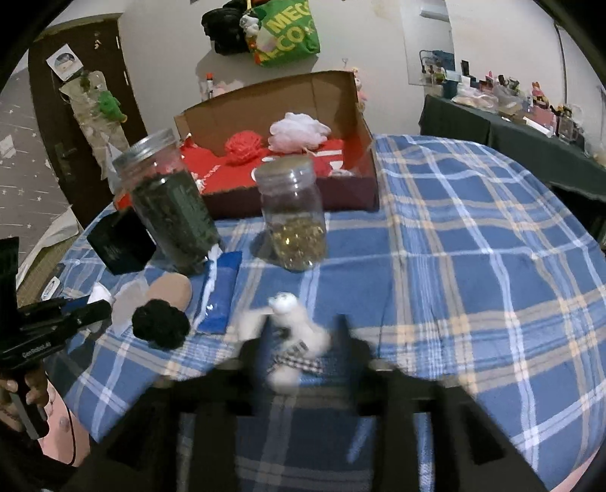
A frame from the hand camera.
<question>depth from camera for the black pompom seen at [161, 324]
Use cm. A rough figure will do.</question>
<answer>13 centimeters.</answer>
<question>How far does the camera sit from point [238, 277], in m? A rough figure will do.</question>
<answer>0.19 meters.</answer>
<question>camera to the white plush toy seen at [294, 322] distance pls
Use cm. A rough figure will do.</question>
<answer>13 centimeters.</answer>
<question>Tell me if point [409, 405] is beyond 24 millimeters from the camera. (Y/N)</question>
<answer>Y.</answer>
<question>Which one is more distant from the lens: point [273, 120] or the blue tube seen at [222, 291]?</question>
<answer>Point [273, 120].</answer>
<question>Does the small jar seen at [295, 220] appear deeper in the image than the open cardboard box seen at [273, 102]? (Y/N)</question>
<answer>N.</answer>
